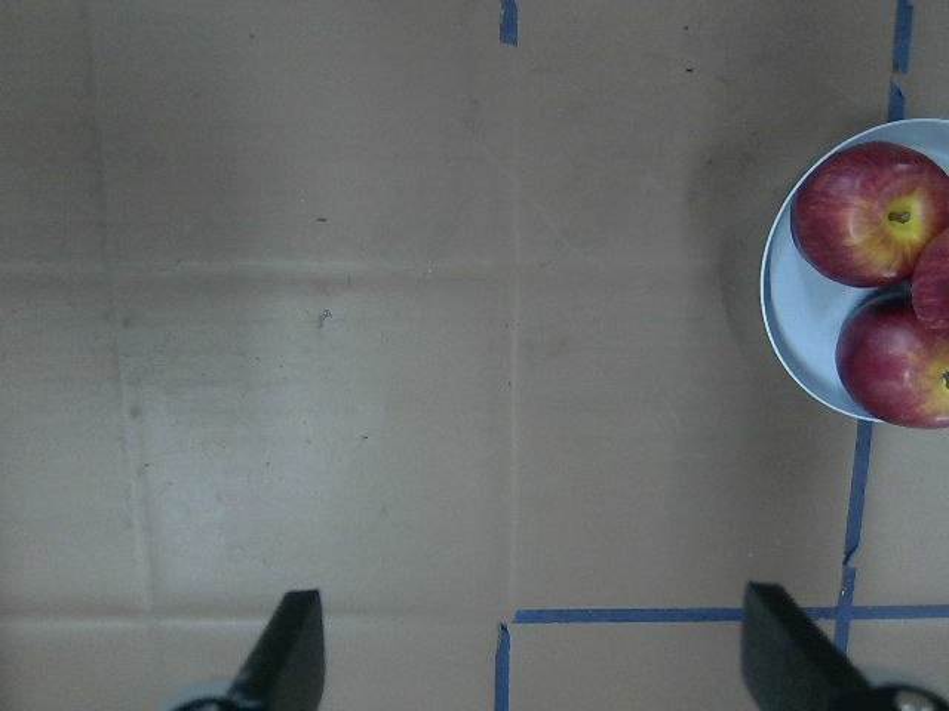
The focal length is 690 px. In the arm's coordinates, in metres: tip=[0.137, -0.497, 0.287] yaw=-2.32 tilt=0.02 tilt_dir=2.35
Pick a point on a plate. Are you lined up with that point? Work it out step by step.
Plate: at (805, 307)
Spot straight below the gripper: (498, 394)
Gap right in the picture ≈ 0.194 m
Gap up in the picture ≈ 0.053 m
Picture right, in the arm's axes = (cos(yaw), sin(yaw)) = (cos(-2.32), sin(-2.32)) = (-0.681, -0.732)
Picture up, in the arm's axes = (-sin(yaw), cos(yaw)) = (0.732, -0.681)
Move = gap right × picture right + gap up × picture up = 0.194 × (-0.681, -0.732) + 0.053 × (0.732, -0.681) = (-0.093, -0.178) m
New position = tip + move = (0.137, -0.497) + (-0.093, -0.178) = (0.044, -0.675) m
Length of the move = √((-0.093)² + (-0.178)²) = 0.201 m
Lined up (within 0.02 m)? 0.201 ≥ 0.02, so no
